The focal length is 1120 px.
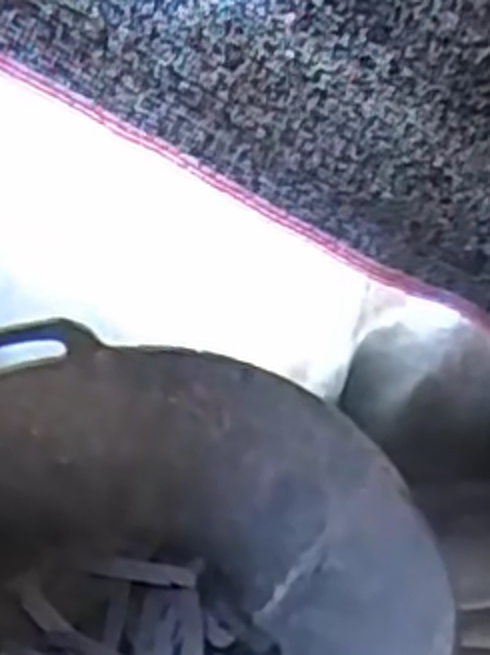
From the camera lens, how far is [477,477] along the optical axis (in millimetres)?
1575

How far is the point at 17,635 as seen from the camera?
2.854 ft

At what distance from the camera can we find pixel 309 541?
0.832 metres

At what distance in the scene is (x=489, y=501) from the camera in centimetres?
155.5

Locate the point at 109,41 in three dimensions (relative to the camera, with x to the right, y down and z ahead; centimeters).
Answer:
(-9.4, -19.9, 76.8)

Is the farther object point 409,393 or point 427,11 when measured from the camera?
point 409,393

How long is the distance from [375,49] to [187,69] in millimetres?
152

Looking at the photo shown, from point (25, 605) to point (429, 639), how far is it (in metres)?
0.319

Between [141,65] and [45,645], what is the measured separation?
1.422 ft

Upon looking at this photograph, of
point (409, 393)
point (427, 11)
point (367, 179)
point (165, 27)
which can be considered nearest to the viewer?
point (165, 27)

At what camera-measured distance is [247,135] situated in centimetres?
87.3

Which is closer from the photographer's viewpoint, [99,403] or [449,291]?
[99,403]

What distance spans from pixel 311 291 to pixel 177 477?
33.5 cm

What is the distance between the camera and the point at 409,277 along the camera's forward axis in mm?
1065

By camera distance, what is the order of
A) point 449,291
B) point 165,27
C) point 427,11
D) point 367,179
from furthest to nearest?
point 449,291 > point 367,179 > point 427,11 > point 165,27

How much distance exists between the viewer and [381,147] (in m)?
0.932

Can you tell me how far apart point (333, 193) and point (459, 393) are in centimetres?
48.9

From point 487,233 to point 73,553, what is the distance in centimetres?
49.0

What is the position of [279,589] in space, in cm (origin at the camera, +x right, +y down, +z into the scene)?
(2.5, 19.5, 85.1)

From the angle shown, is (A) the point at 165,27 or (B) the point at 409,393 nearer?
(A) the point at 165,27

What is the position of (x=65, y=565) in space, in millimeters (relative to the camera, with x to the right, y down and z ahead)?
(-143, 189, 894)

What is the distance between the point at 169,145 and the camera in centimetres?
85.4

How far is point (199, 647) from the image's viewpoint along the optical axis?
2.705 feet
